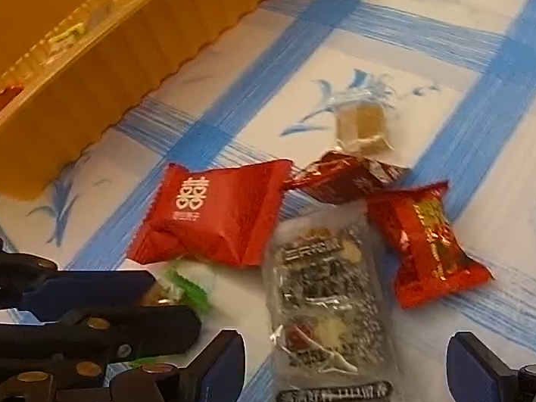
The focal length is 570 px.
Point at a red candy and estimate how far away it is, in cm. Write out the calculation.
Position in the image: (213, 215)
Opposite edges: (208, 260), (211, 169)
Span in the image = sqrt((211 - 208)^2 + (260 - 169)^2) = 91 px
Actual span: about 3.6 cm
Depth = focal length * actual span / span in the image = 570 * 3.6 / 91 = 22.5 cm
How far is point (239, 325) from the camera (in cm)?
21.0
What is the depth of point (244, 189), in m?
0.21
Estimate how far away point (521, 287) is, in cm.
19.1
